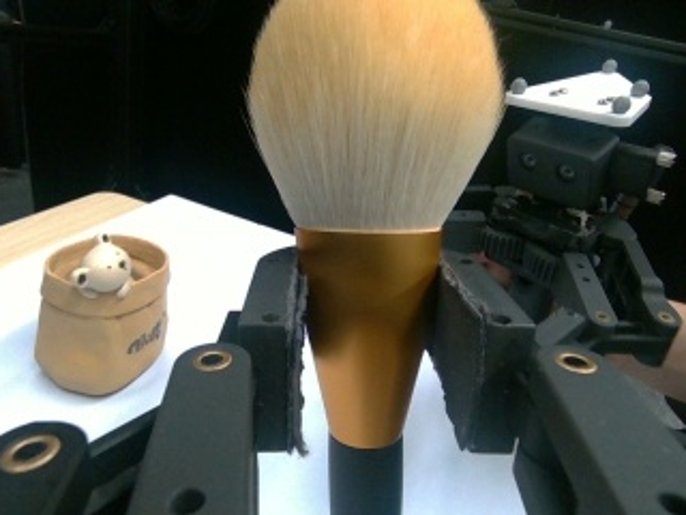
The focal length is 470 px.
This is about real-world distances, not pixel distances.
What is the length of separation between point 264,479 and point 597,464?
0.844ft

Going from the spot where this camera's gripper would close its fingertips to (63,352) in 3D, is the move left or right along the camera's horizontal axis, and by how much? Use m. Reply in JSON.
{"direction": "left", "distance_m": 0.174}

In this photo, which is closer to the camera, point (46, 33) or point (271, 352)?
point (271, 352)

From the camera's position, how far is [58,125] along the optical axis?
1346mm

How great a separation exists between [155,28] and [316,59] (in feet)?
4.887

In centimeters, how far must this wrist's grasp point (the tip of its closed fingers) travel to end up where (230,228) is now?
44.9

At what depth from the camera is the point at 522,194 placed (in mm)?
244

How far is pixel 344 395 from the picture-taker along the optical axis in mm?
91

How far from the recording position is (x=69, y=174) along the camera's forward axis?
1428 mm

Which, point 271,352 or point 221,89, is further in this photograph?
point 221,89

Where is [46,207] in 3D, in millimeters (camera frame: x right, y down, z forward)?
(-952, -162, 1445)

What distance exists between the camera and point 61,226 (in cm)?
50.4

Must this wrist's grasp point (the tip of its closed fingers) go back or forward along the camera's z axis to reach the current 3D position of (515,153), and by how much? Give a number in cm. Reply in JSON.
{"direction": "forward", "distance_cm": 11.7}

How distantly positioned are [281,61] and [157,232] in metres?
0.463

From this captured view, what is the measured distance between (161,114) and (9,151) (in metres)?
1.150

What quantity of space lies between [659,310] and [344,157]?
160mm

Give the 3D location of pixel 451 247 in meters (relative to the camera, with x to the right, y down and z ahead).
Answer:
(0.053, -0.005, 0.230)

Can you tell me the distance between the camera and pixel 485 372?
2.69 inches

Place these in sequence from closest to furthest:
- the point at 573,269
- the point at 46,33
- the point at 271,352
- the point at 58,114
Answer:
the point at 271,352, the point at 573,269, the point at 46,33, the point at 58,114

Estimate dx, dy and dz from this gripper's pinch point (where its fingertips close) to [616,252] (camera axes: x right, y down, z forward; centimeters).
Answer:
(11.7, -1.0, 9.8)

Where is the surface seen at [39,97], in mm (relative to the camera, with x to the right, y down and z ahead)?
(-872, -459, 1292)

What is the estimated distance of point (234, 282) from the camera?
0.444m

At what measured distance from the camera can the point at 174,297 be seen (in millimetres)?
400

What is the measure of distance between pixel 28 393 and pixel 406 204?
301 millimetres

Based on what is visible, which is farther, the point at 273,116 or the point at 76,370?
the point at 76,370

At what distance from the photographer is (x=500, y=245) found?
0.230 metres

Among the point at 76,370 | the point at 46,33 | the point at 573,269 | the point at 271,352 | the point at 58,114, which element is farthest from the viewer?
the point at 58,114
